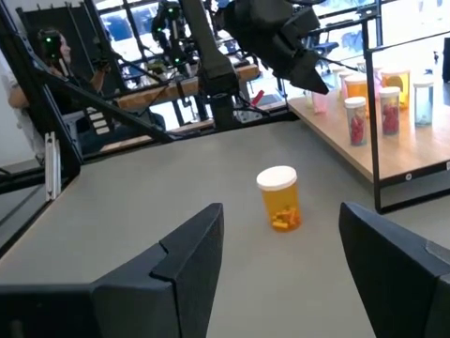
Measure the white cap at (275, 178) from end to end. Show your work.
Physical span ≈ 4.4 cm
Opposite edges: (257, 178), (296, 178)
Span in the image = 296 - 257 = 39 px
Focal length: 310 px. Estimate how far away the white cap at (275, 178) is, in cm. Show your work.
Depth = focal length * physical span / span in the image = 310 * 4.4 / 39 = 35.0 cm
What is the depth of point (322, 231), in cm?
33.9
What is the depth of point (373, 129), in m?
0.306
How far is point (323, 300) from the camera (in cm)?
25.4
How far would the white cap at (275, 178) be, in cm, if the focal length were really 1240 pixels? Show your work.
Depth = focal length * physical span / span in the image = 1240 * 4.4 / 39 = 139.9 cm
